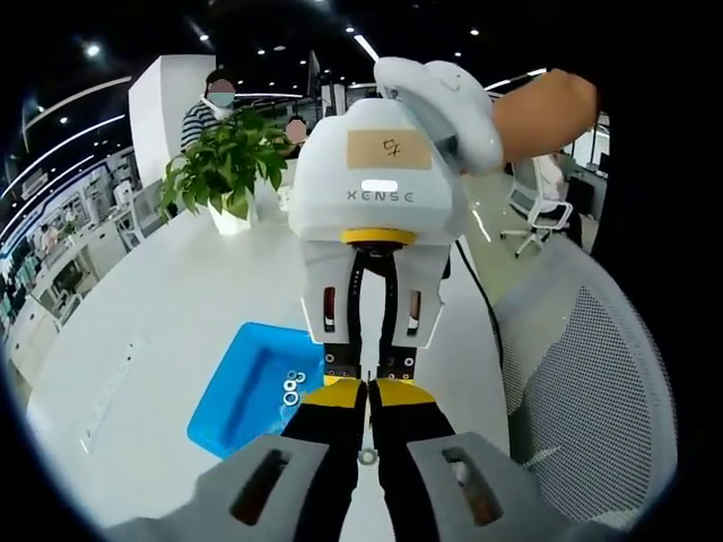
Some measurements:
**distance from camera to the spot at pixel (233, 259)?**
Its depth is about 0.493m.

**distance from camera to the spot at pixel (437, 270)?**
Its depth is about 0.129m.

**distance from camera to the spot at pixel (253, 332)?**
Its depth is about 0.270m.

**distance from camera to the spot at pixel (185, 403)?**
Its depth is about 0.212m.

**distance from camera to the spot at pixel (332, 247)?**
Its depth is about 0.130m.

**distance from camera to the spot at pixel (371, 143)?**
Its depth is about 0.065m.

